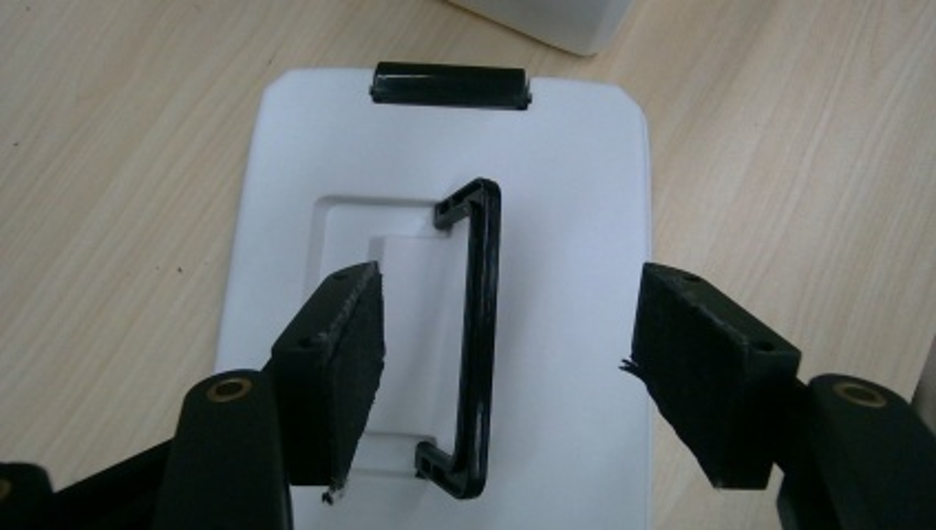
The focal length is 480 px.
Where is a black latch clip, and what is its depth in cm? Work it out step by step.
Pixel: (449, 85)
Edge pixels: (374, 82), (528, 89)
Apparent size = sqrt((528 - 374)^2 + (89 - 82)^2) = 154 px
Physical size ≈ 6.7 cm
Depth = focal length * physical size / apparent size = 480 * 6.7 / 154 = 20.9 cm
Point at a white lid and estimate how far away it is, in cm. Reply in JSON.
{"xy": [575, 166], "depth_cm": 20.2}
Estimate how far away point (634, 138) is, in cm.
20.4
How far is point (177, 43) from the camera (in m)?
0.248
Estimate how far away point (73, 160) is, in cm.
23.8
